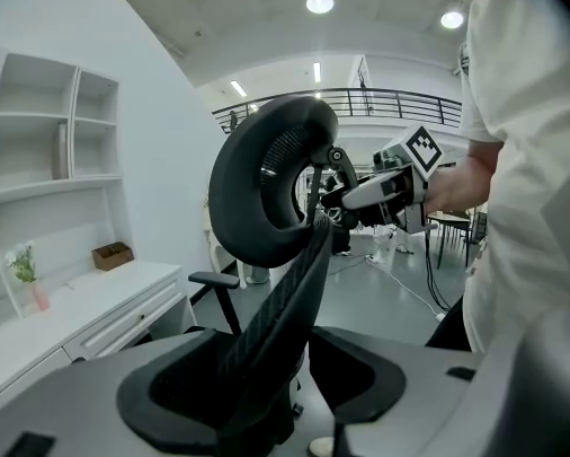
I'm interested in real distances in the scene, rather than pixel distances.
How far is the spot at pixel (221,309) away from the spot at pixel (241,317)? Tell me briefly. Estimated: 26 centimetres.
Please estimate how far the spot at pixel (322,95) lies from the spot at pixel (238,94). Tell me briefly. I get 355 centimetres.
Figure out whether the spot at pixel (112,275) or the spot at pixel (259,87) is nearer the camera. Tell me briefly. The spot at pixel (112,275) is closest.
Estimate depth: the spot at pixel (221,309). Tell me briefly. It's about 153 centimetres away.
